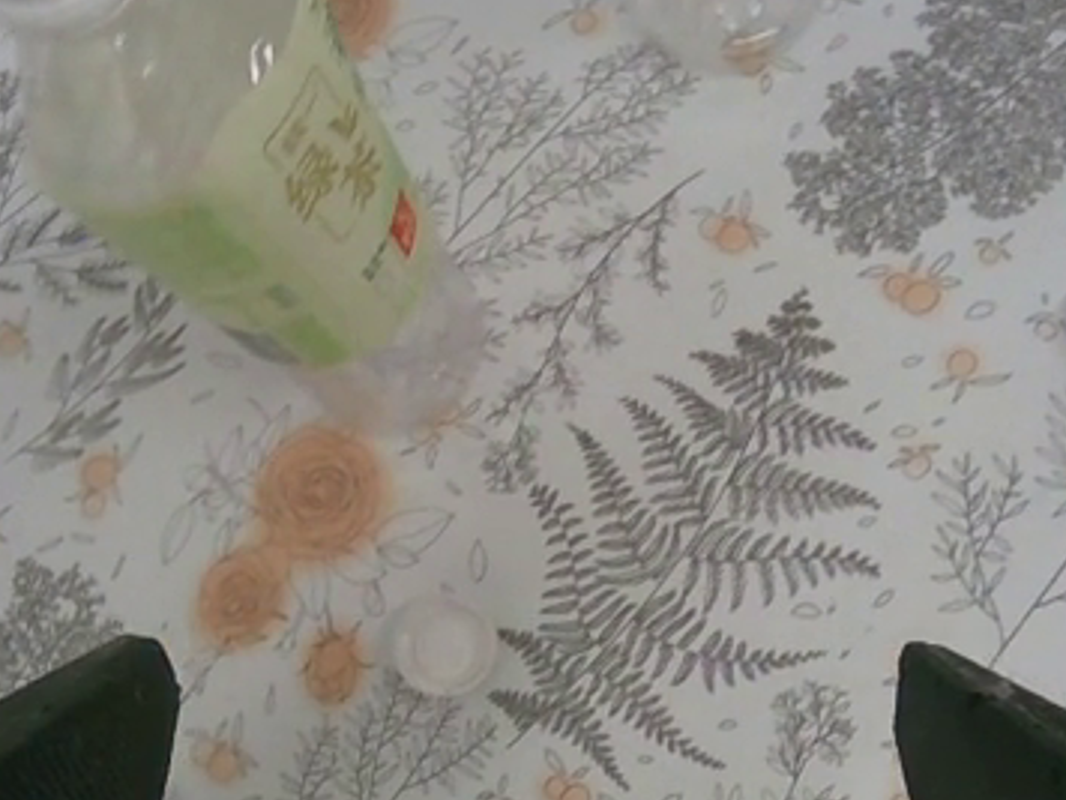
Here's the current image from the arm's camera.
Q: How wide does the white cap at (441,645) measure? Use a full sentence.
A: The breadth of the white cap at (441,645) is about 1.3 in.
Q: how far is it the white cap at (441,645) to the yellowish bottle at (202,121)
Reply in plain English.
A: Straight-line distance, the white cap at (441,645) to the yellowish bottle at (202,121): 7.4 in.
